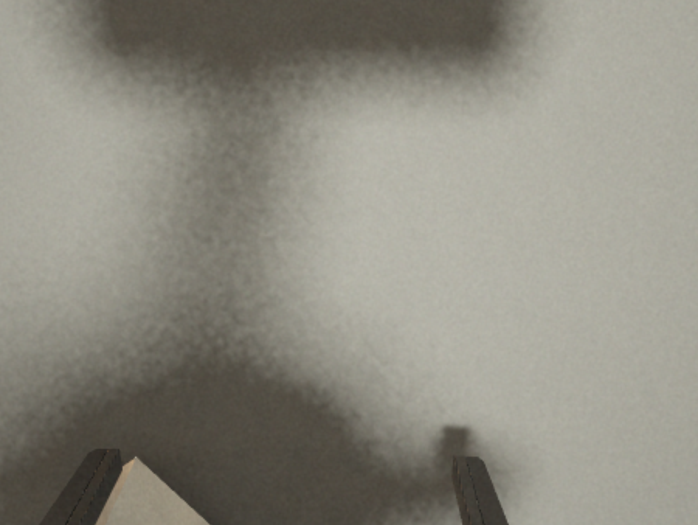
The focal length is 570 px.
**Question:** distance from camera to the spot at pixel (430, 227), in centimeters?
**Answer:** roughly 10.4 cm

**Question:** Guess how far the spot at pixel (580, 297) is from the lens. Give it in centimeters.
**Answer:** roughly 11.0 cm

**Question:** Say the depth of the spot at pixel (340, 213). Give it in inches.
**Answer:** roughly 4.0 in

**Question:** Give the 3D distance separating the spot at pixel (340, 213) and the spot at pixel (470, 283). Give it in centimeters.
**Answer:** roughly 2.8 cm

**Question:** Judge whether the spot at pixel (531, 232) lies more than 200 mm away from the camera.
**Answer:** no

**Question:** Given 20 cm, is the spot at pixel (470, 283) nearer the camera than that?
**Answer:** yes

